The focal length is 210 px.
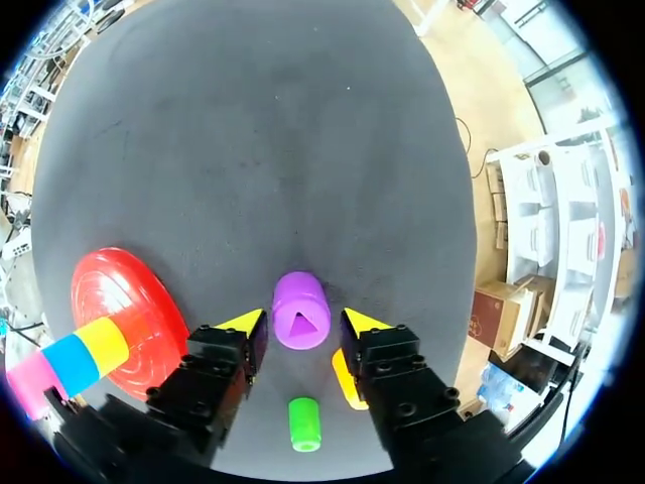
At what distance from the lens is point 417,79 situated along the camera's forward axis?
14.6 cm

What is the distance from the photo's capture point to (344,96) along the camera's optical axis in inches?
5.70

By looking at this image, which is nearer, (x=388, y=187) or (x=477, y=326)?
(x=388, y=187)

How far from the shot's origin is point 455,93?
0.88 meters

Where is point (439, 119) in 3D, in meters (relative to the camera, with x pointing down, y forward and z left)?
(-0.108, 0.149, -0.119)

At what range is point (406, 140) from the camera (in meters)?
0.15

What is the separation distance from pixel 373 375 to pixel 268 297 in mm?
102

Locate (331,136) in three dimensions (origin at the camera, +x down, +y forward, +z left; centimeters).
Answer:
(-7.4, 14.6, -1.5)

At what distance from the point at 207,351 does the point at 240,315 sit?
0.276 feet

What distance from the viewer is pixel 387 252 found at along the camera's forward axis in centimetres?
15.3

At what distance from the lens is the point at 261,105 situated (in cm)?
14.2

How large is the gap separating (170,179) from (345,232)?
5.67 inches

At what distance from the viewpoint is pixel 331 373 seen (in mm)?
157

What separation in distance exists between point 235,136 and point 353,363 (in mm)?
165

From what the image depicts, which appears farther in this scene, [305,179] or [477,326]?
[477,326]

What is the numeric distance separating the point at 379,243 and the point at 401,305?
5.6 centimetres

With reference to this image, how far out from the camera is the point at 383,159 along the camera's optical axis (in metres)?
0.15

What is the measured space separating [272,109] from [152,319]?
18.9 centimetres

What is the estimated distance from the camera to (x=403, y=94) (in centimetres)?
14.6

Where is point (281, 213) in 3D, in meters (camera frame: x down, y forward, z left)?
(-0.016, 0.148, 0.020)
